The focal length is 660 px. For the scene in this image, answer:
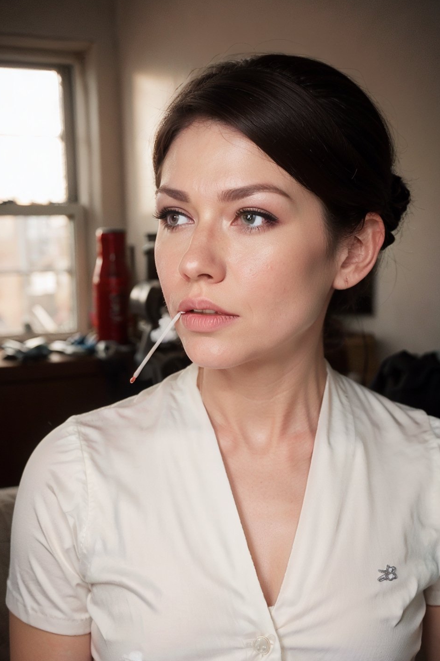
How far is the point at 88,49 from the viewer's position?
3.20 metres

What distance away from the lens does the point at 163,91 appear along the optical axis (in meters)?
2.57

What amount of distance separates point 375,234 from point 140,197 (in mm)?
2019

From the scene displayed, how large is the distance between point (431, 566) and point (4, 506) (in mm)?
725

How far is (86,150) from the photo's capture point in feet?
10.7

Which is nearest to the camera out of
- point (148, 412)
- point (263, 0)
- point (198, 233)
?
point (198, 233)

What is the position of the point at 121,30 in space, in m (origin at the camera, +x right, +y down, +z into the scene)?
(-0.46, -1.41, 3.07)

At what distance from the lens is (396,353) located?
164 centimetres

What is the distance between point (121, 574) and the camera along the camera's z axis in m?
0.89

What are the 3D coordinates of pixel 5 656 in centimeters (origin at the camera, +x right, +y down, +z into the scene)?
(-36, 55, 111)

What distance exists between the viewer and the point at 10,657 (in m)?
1.07

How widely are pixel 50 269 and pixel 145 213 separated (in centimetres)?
71

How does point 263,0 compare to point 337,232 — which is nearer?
point 337,232

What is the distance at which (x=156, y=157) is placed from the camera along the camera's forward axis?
1080mm

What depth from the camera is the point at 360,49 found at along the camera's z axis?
158 cm

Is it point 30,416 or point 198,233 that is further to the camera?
point 30,416

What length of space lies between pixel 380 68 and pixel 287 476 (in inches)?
40.4

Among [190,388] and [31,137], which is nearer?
[190,388]

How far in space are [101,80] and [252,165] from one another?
256 cm

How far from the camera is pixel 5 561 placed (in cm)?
113

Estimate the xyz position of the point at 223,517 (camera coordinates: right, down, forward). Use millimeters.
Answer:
(5, 262, 926)

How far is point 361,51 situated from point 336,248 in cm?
83

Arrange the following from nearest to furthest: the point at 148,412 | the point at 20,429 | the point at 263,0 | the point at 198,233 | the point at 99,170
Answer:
the point at 198,233
the point at 148,412
the point at 263,0
the point at 20,429
the point at 99,170
